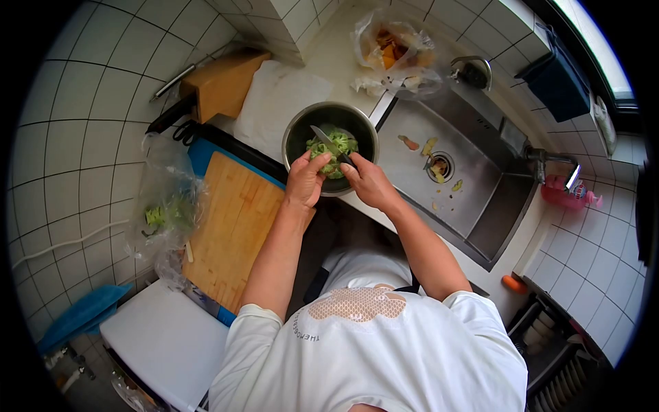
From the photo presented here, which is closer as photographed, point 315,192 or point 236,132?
point 315,192

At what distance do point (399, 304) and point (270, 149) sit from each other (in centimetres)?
45.7

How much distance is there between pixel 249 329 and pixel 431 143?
72.0cm

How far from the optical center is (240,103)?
1.521 ft

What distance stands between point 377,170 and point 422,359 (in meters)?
0.288

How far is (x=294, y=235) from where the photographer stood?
35.9 centimetres

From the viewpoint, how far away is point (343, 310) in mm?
273

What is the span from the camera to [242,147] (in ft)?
1.668

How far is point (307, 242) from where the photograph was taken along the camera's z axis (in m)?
1.188

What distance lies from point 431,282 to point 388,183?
186mm

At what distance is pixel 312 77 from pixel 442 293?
56.0 centimetres

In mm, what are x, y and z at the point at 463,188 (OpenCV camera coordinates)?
(484, -91, 655)

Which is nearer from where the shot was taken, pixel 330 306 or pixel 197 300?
pixel 330 306

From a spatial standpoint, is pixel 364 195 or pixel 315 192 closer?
pixel 364 195

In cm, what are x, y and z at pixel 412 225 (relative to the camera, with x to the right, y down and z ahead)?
(13.1, 1.9, 31.7)

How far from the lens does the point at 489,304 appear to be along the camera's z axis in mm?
248

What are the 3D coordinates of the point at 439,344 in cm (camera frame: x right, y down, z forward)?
(12.9, 15.4, 18.9)

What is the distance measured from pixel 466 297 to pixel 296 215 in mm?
311

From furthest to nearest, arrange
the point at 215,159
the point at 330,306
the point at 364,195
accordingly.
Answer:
the point at 215,159 → the point at 364,195 → the point at 330,306

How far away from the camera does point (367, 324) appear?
0.246m

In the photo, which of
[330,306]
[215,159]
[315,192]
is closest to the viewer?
[330,306]

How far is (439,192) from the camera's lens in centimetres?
66.1

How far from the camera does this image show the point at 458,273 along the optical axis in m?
0.307
